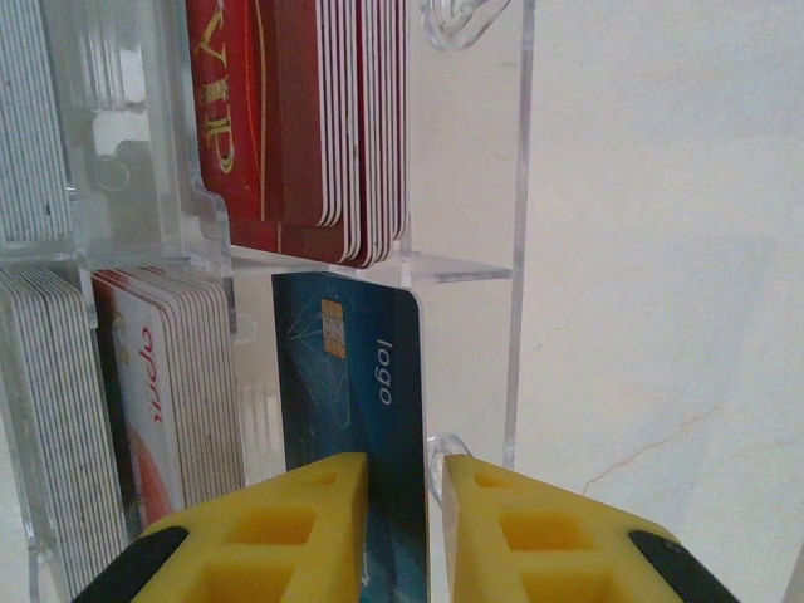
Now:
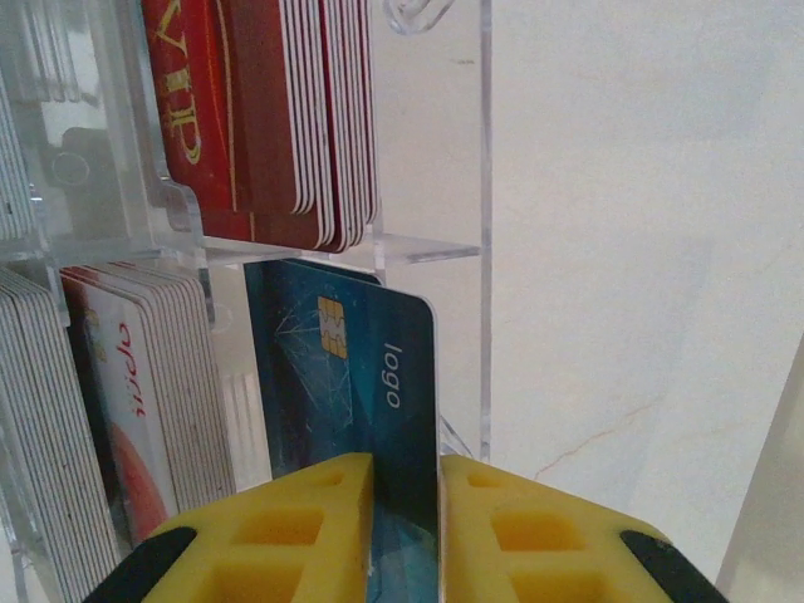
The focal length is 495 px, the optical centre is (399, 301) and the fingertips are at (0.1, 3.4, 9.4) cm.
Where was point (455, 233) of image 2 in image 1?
[486, 252]
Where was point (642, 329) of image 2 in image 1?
[697, 336]
